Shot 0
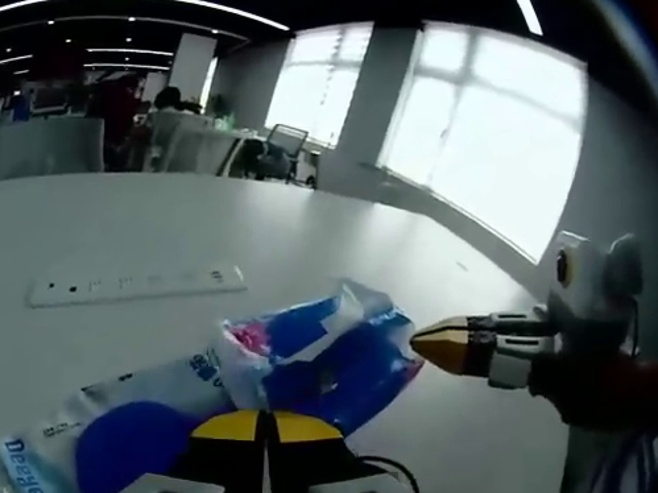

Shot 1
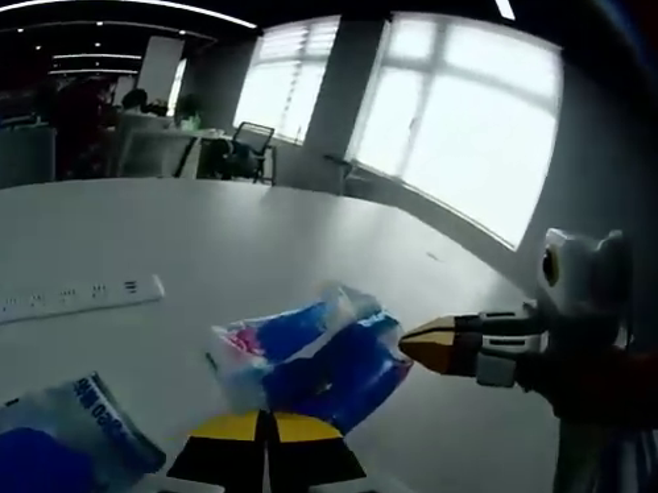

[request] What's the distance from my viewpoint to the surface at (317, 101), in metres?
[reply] 2.80
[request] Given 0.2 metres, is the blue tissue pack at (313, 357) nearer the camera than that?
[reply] yes
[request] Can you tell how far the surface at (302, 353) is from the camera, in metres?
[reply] 0.14
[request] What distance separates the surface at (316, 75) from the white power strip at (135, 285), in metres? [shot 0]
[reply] 3.89
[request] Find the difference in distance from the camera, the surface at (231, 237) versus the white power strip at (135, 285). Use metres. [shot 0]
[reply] 0.18
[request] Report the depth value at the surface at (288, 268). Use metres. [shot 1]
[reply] 0.45
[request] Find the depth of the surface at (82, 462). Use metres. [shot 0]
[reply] 0.09
